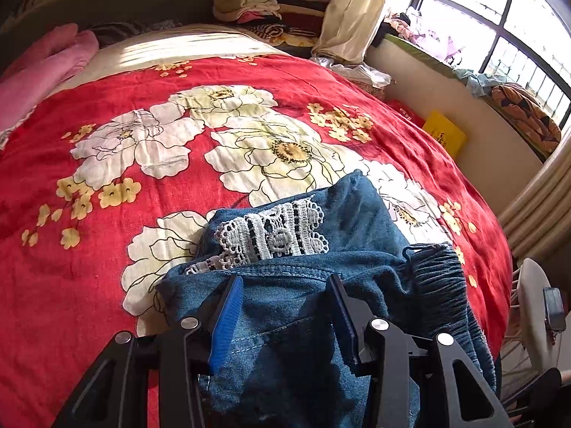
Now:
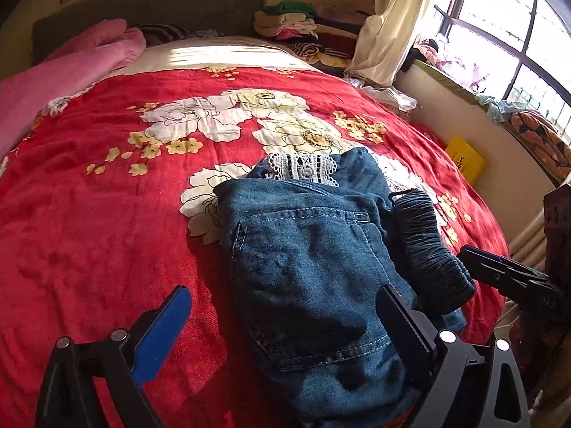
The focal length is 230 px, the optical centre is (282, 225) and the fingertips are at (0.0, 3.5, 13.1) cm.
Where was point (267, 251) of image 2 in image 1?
[242, 394]
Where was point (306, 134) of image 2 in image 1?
[276, 146]
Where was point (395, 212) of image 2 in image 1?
[416, 294]
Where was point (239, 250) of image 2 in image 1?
[205, 389]
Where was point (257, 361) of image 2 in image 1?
out of view
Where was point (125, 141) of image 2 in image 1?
[54, 194]
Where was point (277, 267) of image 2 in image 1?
[259, 413]
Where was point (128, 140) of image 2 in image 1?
[57, 191]
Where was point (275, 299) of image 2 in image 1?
out of view
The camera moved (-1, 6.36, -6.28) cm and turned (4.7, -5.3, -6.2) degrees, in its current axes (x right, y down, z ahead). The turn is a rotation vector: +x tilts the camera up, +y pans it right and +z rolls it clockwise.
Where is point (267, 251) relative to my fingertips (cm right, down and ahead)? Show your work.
Same point in image 1: (242, 394)
Lens distortion: too large to triangulate
Depth by eye ~ 13.6 cm
Right of the camera = (x - centre x) * depth / focal length = (267 - 282) * 13.6 / 230 = -0.9 cm
Down from the camera = (y - centre y) * depth / focal length = (251 - 225) * 13.6 / 230 = 1.5 cm
From the fingertips = (right, down, depth) - fingertips = (-0.9, 1.5, 13.6) - (0.0, 3.5, 13.1) = (-0.9, -2.0, 0.5) cm
Between the fingers? maybe
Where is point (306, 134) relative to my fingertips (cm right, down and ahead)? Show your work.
Same point in image 1: (276, 146)
Lens distortion: too large to triangulate
Depth by eye ~ 30.8 cm
Right of the camera ~ 3.5 cm
Down from the camera ~ -12.9 cm
From the fingertips = (right, down, depth) - fingertips = (3.5, -12.9, 30.8) - (0.0, 3.5, 13.1) = (3.5, -16.4, 17.7) cm
Between the fingers? no
